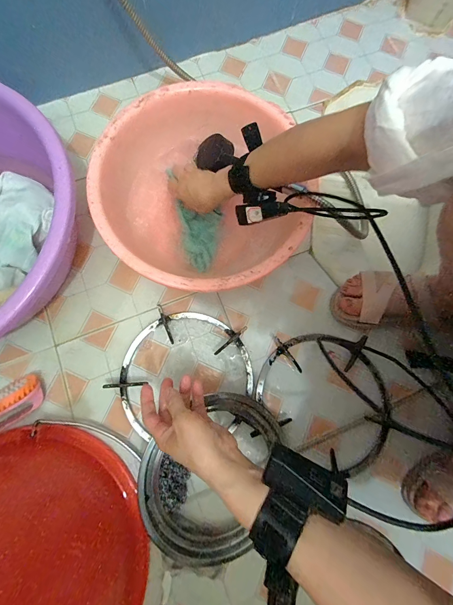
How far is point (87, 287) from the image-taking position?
534mm

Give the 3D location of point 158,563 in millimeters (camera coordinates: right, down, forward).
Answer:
(-105, 383, 480)

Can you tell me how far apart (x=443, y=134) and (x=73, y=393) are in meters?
0.582

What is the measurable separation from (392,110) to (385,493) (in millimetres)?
608

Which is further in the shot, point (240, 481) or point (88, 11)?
point (88, 11)

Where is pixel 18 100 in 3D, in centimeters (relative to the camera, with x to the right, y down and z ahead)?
(-31.1, -30.0, 38.6)

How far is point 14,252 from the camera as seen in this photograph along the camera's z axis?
0.450m

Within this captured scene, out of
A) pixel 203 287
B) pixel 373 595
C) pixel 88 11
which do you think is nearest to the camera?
pixel 373 595

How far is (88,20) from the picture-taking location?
468mm

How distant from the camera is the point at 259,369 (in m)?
0.531

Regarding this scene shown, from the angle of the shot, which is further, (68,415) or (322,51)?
(322,51)

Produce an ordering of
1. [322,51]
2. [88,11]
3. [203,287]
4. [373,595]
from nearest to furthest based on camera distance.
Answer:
[373,595] < [203,287] < [88,11] < [322,51]

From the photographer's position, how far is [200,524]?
1.573 feet

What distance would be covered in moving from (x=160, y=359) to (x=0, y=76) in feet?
2.009

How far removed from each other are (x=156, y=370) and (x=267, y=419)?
0.197 metres

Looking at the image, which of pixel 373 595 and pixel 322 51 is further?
pixel 322 51

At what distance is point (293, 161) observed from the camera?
0.307 meters

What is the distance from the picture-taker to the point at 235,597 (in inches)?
19.07

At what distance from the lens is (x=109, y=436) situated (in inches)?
19.64

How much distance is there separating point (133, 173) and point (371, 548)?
0.575m

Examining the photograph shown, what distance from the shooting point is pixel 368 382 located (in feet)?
1.768

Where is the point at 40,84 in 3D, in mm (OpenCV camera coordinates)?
(-383, -448, 531)

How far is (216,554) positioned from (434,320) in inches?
18.93
